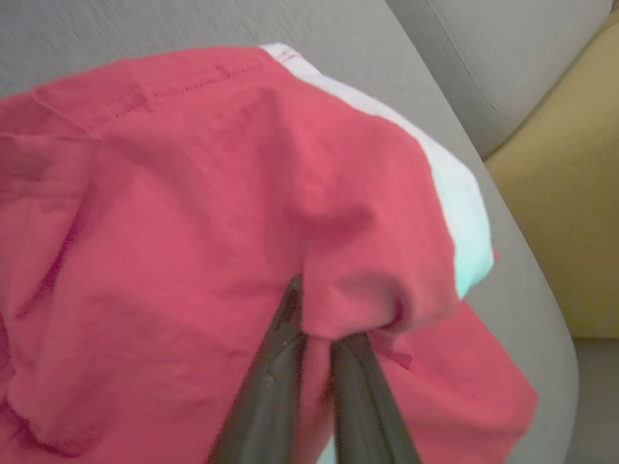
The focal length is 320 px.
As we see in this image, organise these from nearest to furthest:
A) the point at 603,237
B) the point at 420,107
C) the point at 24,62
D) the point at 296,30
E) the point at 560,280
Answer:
the point at 24,62 < the point at 296,30 < the point at 420,107 < the point at 603,237 < the point at 560,280

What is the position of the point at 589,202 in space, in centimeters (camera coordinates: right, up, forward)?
(32.3, 3.5, 35.8)

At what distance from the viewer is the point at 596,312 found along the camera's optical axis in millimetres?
398

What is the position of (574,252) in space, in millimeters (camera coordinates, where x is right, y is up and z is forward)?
(332, -25, 386)

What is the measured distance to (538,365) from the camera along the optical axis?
33.8cm

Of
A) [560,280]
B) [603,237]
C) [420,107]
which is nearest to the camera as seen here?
[420,107]

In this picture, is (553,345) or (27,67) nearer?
(27,67)

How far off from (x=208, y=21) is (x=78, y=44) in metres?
0.080

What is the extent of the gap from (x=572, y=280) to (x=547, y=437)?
0.652ft

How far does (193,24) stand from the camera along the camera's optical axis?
20.5cm

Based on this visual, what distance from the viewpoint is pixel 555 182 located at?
38.5 cm

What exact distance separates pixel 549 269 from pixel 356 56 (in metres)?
0.369

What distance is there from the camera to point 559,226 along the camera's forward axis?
389mm

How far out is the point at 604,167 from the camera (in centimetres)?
34.3

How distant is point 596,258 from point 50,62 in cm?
53.2

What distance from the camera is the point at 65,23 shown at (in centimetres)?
16.7

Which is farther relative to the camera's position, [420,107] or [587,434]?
[587,434]

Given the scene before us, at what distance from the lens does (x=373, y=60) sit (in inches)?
11.54

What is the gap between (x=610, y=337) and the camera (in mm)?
406

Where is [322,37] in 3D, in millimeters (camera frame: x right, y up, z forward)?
(11, 158, 269)

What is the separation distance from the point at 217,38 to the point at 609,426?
59.3 centimetres

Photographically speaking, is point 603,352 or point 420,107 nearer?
point 420,107
